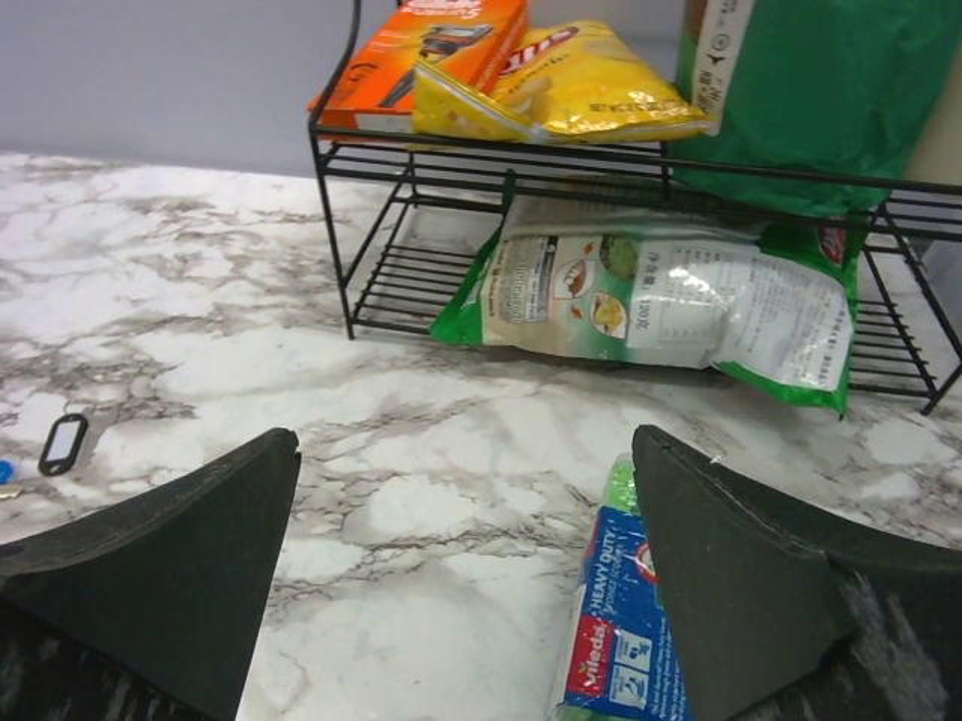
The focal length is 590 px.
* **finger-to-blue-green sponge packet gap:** 0.14 m
